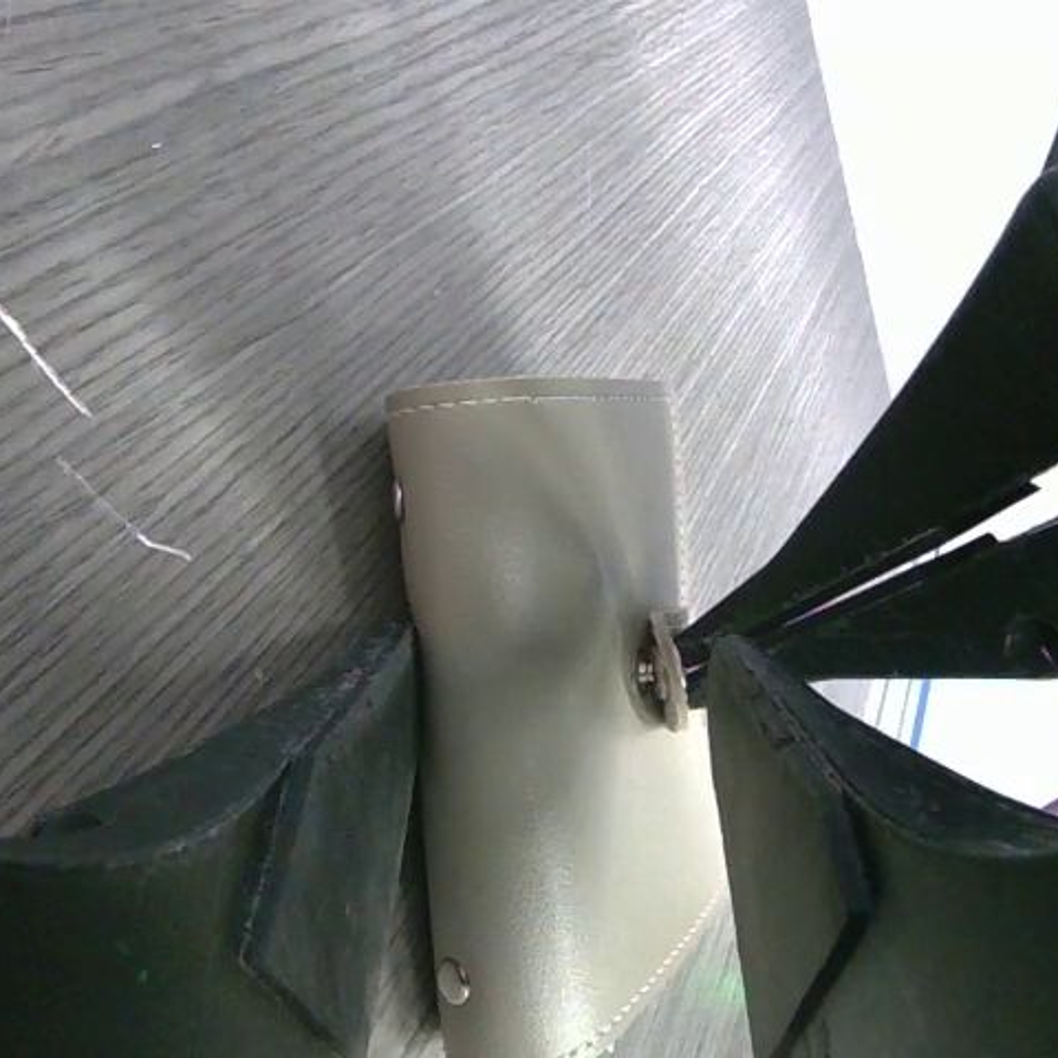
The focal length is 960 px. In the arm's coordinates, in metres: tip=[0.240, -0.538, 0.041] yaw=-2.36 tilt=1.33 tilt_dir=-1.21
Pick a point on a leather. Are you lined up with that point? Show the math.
Leather: at (565, 792)
Spot straight below the gripper: (559, 649)
Gap right in the picture ≈ 0.004 m
Gap up in the picture ≈ -0.021 m
Picture right, in the arm's axes = (cos(yaw), sin(yaw)) = (cos(-2.36), sin(-2.36)) = (-0.710, -0.704)
Picture up, in the arm's axes = (-sin(yaw), cos(yaw)) = (0.704, -0.710)
Move = gap right × picture right + gap up × picture up = 0.004 × (-0.710, -0.704) + (-0.021) × (0.704, -0.710) = (-0.018, 0.012) m
Goal = tip + move = (0.240, -0.538) + (-0.018, 0.012) = (0.222, -0.526) m
Distance to move = √((-0.018)² + 0.012²) = 0.022 m
Lined up (within 0.02 m)? 0.022 ≥ 0.02, so no
